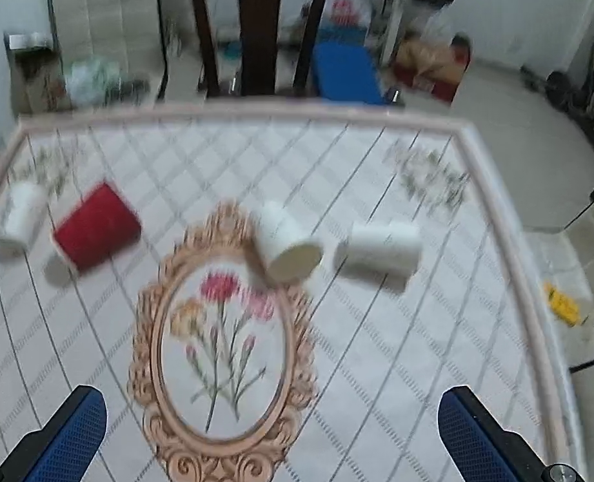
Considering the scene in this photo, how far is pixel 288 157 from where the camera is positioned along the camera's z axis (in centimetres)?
63.2

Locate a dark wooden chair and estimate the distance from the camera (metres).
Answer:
(263, 25), 1.124 metres

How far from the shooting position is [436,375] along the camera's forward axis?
0.447 meters

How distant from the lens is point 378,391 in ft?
1.410

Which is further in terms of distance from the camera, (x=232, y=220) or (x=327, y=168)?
(x=327, y=168)

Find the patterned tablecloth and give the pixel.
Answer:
(340, 386)

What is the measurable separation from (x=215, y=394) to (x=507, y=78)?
303.9cm

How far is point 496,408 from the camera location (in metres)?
0.426

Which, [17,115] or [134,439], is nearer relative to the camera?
[134,439]

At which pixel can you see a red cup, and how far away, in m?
[97,225], 0.447 m

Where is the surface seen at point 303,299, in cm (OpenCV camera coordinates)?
(0.8, 7.2, 49.0)

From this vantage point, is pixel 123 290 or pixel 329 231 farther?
pixel 329 231

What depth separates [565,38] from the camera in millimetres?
2182

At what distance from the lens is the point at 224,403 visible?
1.328ft

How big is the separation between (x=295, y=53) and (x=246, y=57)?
1.066 metres

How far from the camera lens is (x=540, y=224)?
165.3 centimetres

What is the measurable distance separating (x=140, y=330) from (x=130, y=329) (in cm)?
1.3

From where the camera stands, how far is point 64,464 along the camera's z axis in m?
0.074

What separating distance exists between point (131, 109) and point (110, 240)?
34.0 cm

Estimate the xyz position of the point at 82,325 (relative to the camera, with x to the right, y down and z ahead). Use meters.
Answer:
(-0.266, 0.102, 0.435)

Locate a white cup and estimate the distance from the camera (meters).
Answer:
(21,213), 0.462 meters
